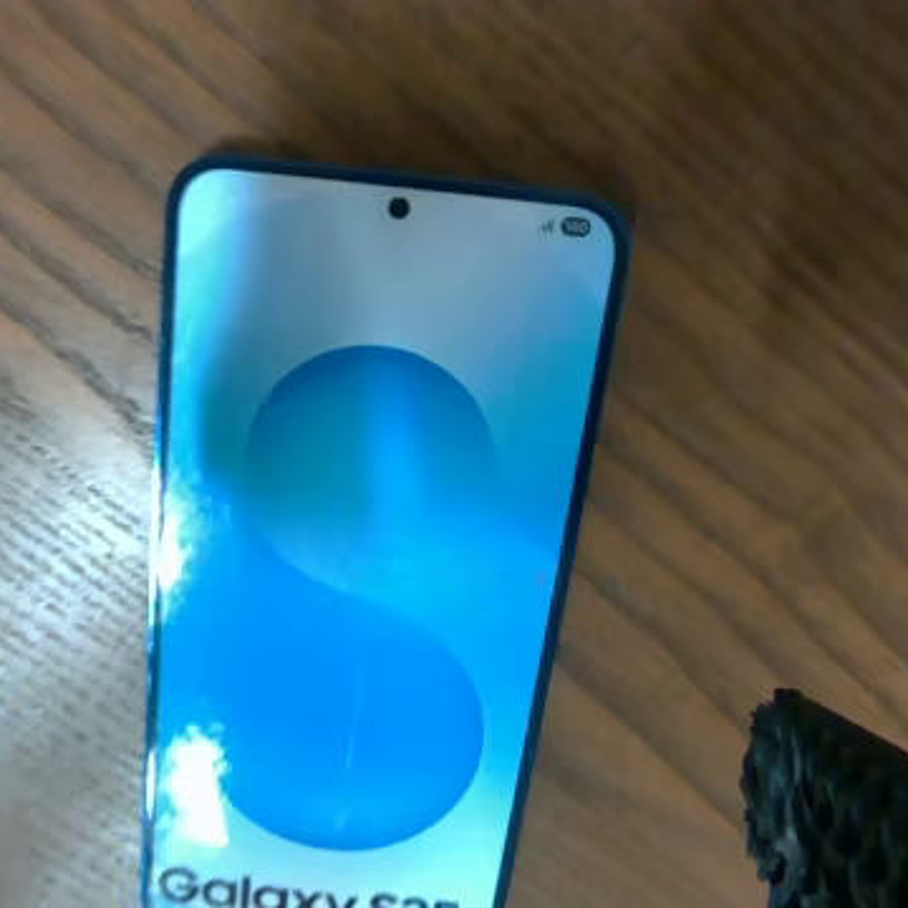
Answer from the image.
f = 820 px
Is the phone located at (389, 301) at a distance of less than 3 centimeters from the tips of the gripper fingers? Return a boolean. false
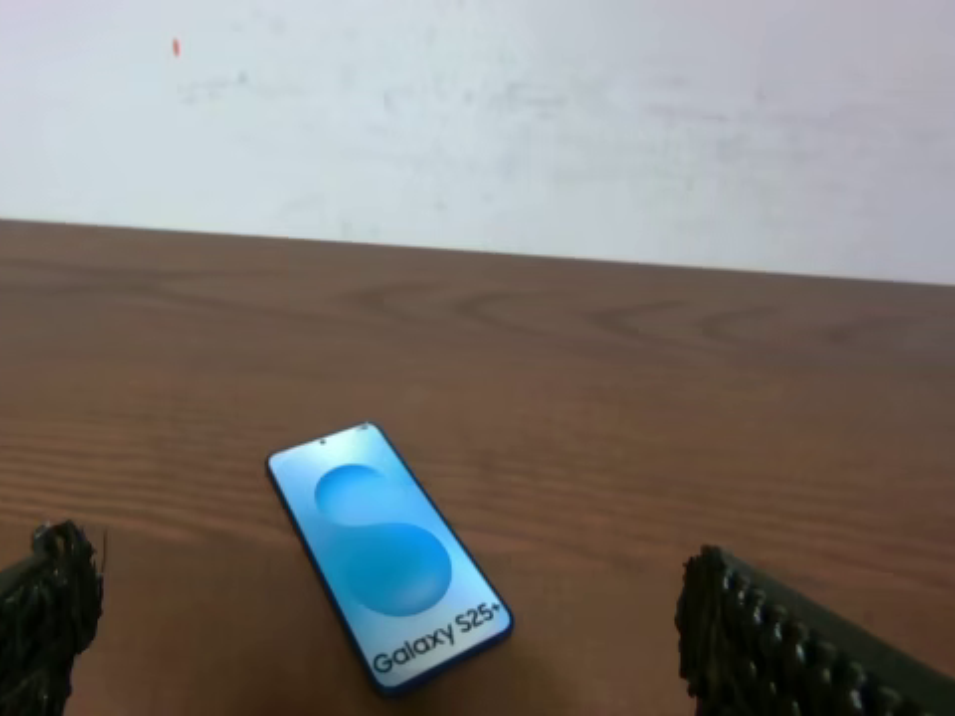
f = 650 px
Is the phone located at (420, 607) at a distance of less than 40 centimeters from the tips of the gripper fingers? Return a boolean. true
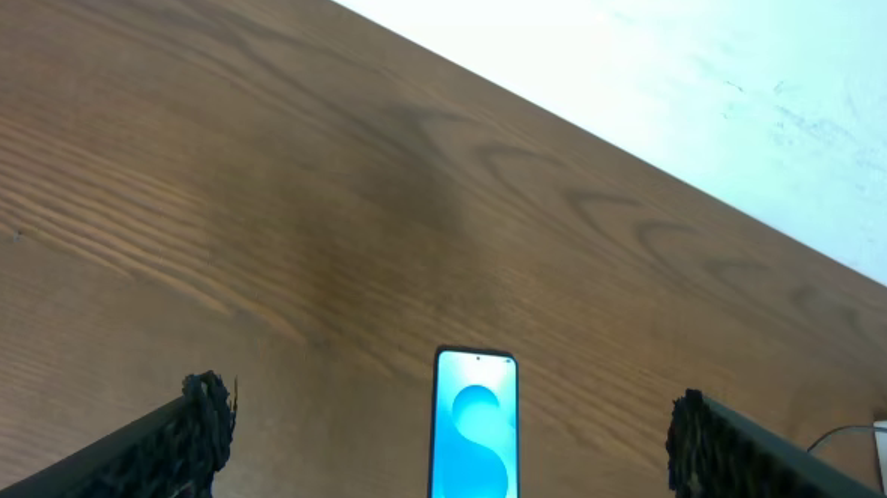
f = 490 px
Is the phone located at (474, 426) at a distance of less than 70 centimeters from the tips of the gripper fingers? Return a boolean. true
